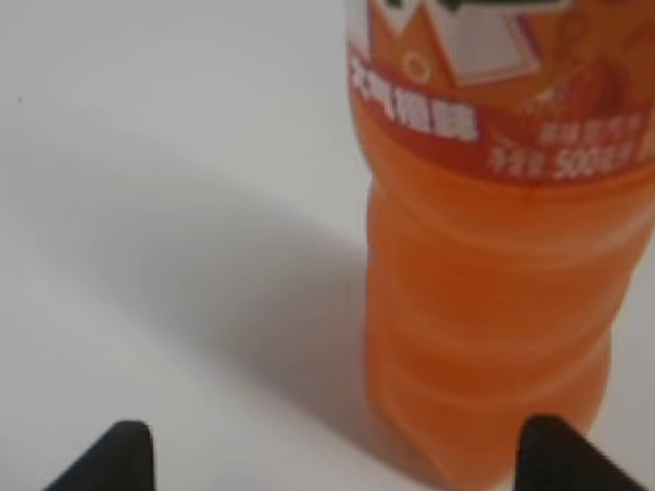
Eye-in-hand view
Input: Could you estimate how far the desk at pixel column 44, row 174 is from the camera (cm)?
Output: 27.9
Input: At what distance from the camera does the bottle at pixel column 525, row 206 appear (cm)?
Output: 12.4
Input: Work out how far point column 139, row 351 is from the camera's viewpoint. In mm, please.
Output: 227
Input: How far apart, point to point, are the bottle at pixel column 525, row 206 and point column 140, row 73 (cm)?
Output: 22.5
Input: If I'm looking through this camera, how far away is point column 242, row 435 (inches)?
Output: 8.2
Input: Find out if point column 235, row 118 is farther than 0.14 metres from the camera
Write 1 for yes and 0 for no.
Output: 1
